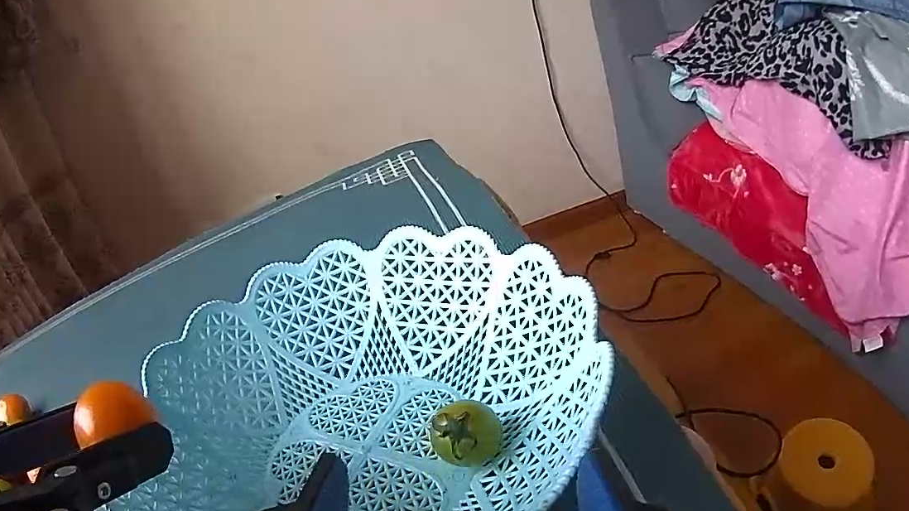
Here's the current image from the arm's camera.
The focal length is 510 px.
Q: A tray lid slides in from the camera's right side. Which is hidden last: the orange fruit at (113, 412) or the green tomato at (464, 433)?
(a) the green tomato
(b) the orange fruit
A: (b)
Q: After rotating the image a quarter turn to the left, would the orange fruit at (113, 412) sit below or above the green tomato at (464, 433)?
(a) below
(b) above
A: (a)
